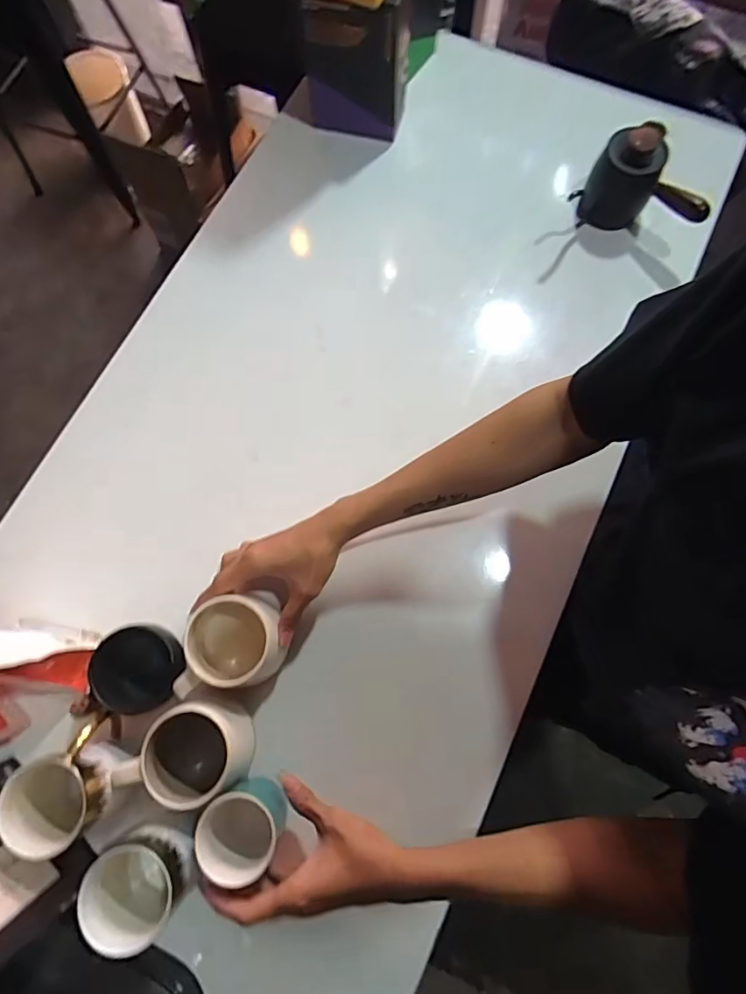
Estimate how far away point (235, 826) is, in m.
0.409
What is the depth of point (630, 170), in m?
0.553
